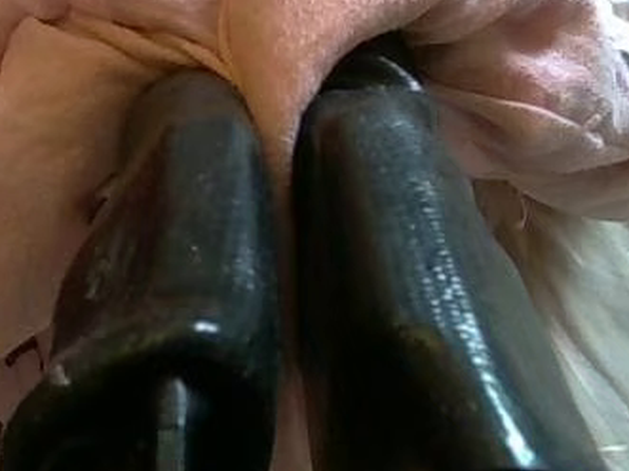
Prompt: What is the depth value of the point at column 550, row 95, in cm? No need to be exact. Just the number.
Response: 11

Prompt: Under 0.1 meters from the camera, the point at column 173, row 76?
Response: Yes

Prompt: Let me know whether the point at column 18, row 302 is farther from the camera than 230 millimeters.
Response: No

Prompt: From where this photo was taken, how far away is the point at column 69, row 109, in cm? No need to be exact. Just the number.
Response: 10

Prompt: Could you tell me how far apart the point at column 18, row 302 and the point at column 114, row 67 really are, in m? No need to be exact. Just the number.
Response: 0.05

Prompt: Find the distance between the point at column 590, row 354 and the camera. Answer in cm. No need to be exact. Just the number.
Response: 37

